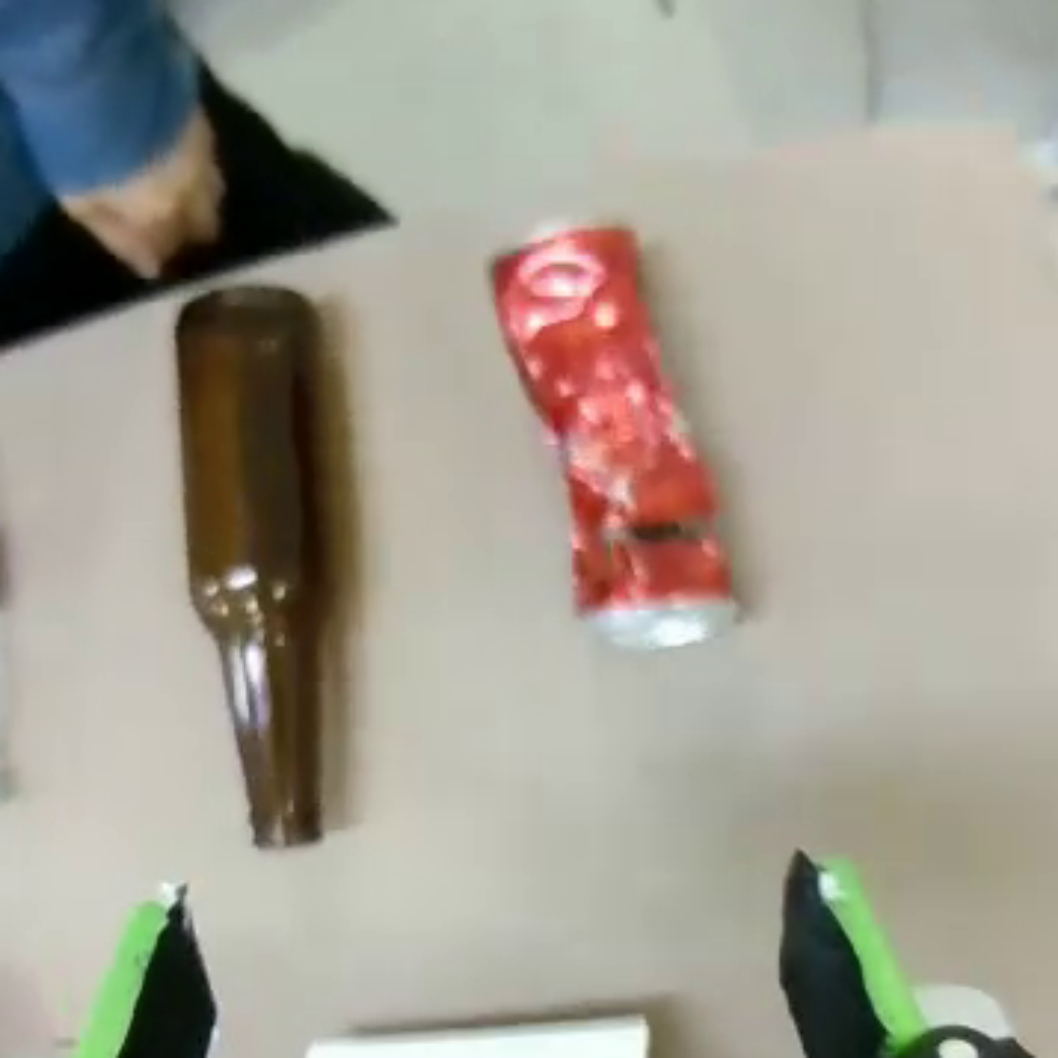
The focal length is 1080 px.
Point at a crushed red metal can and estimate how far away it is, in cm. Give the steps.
Location: (614, 434)
Endpoints: (559, 230), (672, 644)
Apparent size = √((672 - 559)² + (644 - 230)²) = 429 px
Actual size ≈ 13.4 cm
Depth = focal length × actual size / apparent size = 1080 × 13.4 / 429 = 33.7 cm
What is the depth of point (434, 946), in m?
0.378
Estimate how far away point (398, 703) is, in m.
0.385
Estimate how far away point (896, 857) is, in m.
0.327
